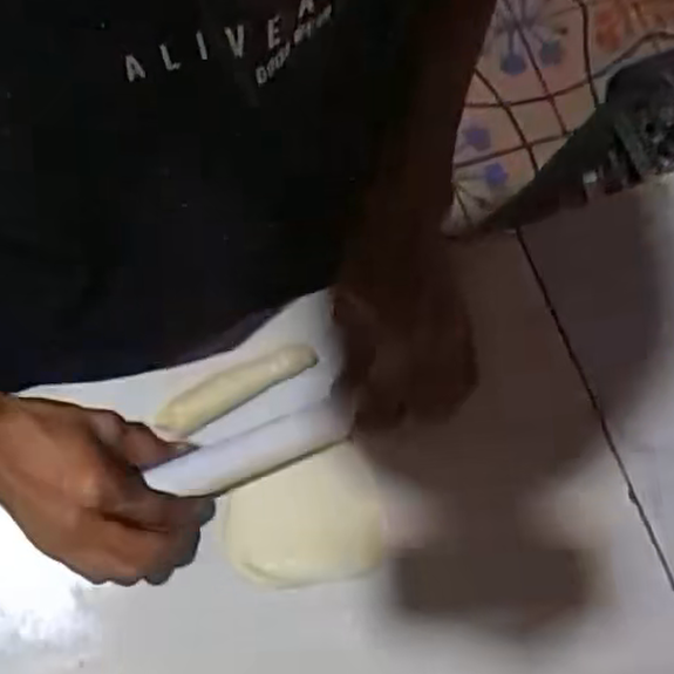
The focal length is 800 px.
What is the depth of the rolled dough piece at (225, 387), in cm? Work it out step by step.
Opposite edges: (155, 432), (306, 345)
True size ≈ 11.0 cm
Size in pixels = √((306 − 155)² + (432 − 345)²) = 174 px
Depth = focal length × true size ÷ size in pixels = 800 × 11.0 ÷ 174 = 50.6 cm
